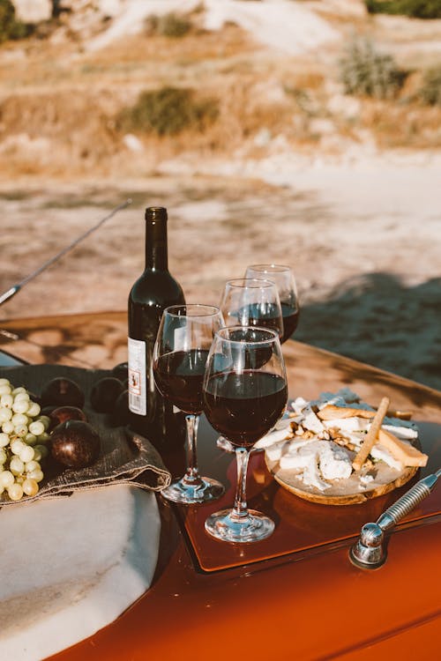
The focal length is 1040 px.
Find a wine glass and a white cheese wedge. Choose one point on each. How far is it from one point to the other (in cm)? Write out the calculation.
Wine glass: at (243, 414), depth ~ 105.0 cm
White cheese wedge: at (401, 449), depth ~ 116.7 cm
Offset in the image plane ~ 18.7 cm
Depth offset = 116.7 - 105.0 = 11.7 cm
Straight-line distance = sqrt(offset in the image plane**2 + depth offset**2) = sqrt(18.7**2 + 11.7**2) = 22.1 cm
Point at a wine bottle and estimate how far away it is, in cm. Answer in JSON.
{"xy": [144, 338], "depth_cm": 123.9}
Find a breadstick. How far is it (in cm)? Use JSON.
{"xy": [370, 434], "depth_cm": 115.3}
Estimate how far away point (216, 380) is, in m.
1.056
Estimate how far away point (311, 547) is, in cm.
106.6
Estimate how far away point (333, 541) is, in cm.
107.6
